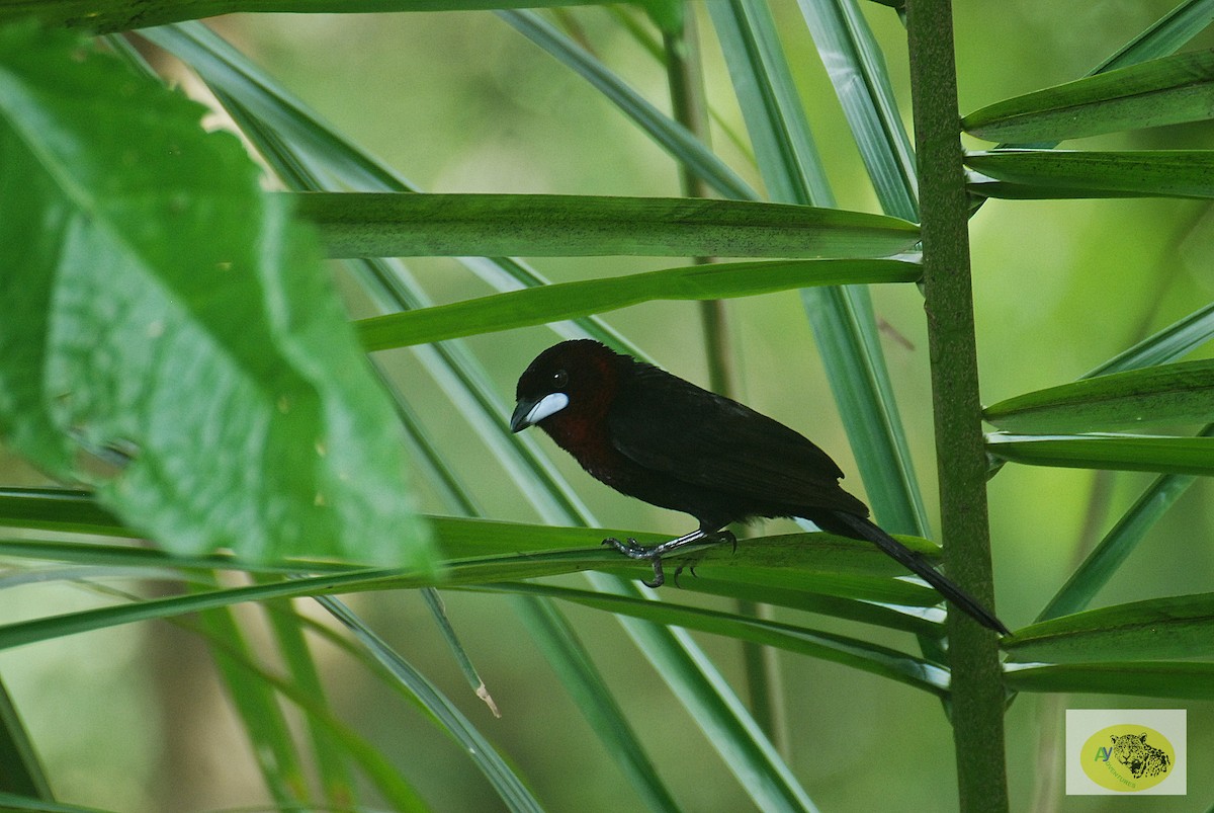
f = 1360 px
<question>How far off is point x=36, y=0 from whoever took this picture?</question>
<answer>6.9 inches</answer>
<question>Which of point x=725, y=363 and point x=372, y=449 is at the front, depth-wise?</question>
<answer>point x=372, y=449</answer>
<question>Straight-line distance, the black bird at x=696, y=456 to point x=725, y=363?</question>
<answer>2.3 inches</answer>
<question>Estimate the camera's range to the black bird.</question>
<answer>14.5 inches</answer>
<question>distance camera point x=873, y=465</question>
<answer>12.3 inches</answer>
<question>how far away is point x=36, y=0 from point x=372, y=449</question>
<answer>3.5 inches</answer>
